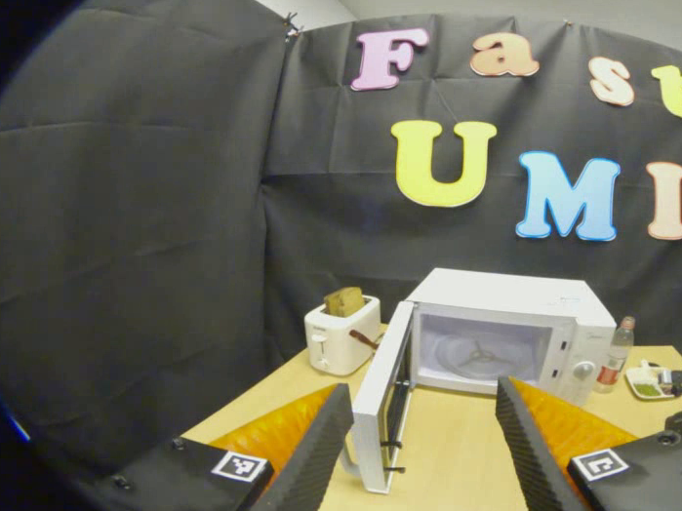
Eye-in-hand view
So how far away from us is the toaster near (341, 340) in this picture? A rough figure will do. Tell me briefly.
73 cm or so.
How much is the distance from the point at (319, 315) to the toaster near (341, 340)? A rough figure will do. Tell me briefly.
Best guess: 10 cm.
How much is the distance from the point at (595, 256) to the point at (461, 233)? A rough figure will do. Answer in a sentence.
I'd say 49 cm.
